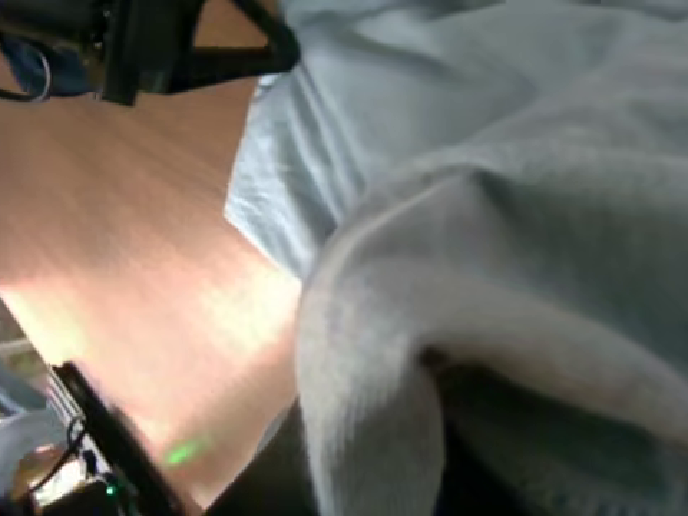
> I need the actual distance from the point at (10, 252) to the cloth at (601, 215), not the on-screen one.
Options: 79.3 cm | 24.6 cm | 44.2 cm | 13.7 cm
79.3 cm
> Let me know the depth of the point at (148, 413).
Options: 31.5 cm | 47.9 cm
47.9 cm
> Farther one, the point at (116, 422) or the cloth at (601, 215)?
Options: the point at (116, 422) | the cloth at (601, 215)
the point at (116, 422)
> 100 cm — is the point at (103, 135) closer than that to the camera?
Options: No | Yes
Yes
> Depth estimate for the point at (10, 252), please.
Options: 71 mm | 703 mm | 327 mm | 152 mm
703 mm
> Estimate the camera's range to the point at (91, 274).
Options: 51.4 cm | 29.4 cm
51.4 cm
